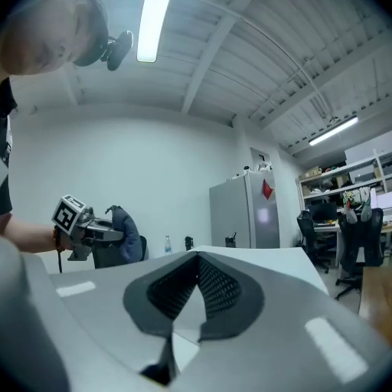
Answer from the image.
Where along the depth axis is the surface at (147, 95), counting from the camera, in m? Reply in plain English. The camera is separated from the surface at (147, 95) by 1.33 m.
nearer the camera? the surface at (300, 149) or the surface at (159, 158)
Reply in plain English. Of the surface at (300, 149) and the surface at (159, 158), the shallower in depth is the surface at (159, 158).
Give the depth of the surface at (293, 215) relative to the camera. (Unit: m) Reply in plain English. The range from the camera to the surface at (293, 215) is 2.07 m.
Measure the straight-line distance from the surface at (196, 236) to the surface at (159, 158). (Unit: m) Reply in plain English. Going straight from the surface at (196, 236) to the surface at (159, 158) covers 1.02 m.
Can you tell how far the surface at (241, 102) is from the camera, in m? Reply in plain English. The surface at (241, 102) lies at roughly 1.52 m from the camera.
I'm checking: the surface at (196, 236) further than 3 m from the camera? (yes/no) No.
